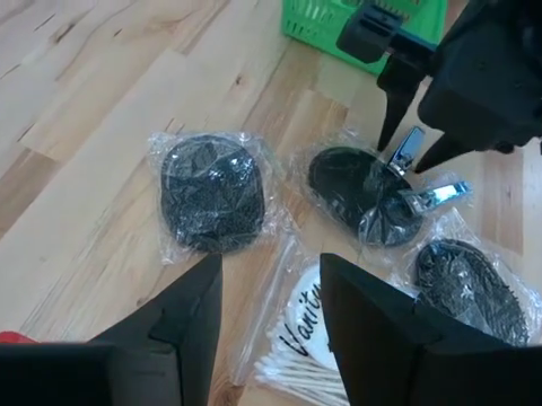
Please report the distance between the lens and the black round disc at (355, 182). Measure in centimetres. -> 28.6 cm
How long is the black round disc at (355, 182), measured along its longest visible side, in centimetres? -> 9.7 cm
